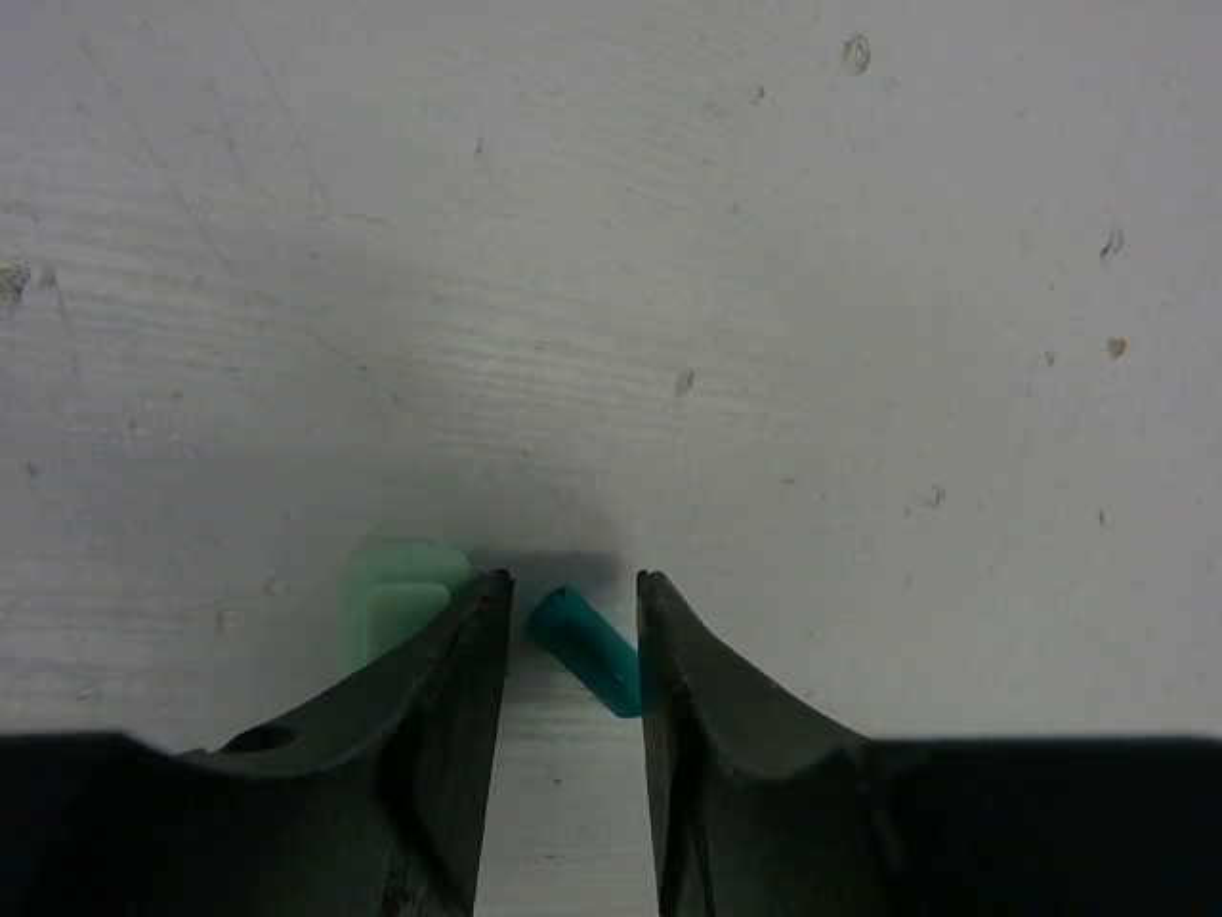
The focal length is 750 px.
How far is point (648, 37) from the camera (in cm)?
14.8
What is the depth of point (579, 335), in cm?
15.1
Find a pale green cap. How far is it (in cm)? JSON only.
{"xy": [407, 593], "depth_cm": 13.4}
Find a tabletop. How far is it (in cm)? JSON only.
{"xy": [766, 287], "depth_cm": 16.3}
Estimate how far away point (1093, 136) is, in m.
0.19
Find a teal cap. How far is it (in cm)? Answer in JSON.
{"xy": [585, 650], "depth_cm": 15.4}
